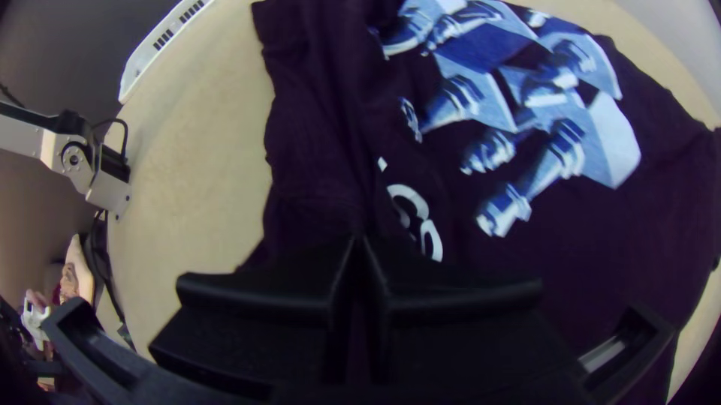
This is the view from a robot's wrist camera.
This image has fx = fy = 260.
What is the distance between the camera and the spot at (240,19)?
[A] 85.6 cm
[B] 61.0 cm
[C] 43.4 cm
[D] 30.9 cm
[D]
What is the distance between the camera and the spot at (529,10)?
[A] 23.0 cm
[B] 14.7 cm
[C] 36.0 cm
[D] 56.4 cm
[B]
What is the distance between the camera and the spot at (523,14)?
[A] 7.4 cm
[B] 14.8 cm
[B]
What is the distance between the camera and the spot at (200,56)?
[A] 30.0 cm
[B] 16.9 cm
[A]
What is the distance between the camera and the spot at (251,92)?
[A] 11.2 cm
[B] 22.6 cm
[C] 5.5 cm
[B]
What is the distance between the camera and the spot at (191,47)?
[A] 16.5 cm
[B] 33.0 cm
[B]
